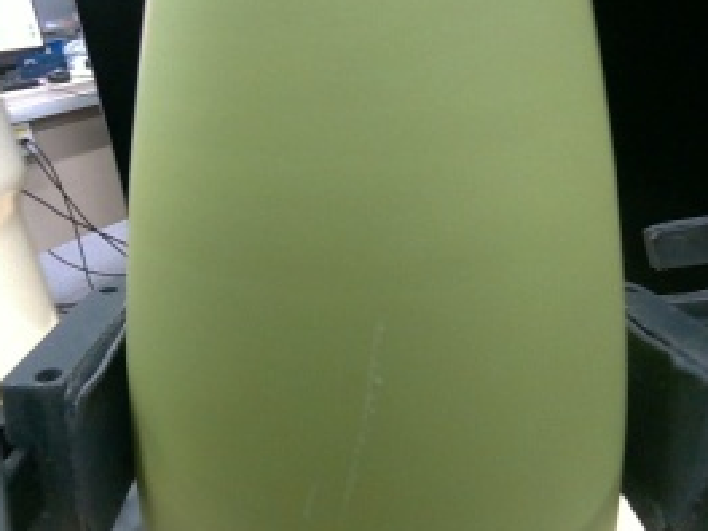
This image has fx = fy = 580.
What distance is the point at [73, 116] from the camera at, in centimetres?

153.8

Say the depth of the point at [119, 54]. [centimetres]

134.4

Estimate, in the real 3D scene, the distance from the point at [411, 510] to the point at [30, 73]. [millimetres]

2059

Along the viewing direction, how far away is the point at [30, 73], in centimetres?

174.0

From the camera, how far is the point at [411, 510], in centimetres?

6.1

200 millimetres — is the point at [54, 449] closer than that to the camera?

yes

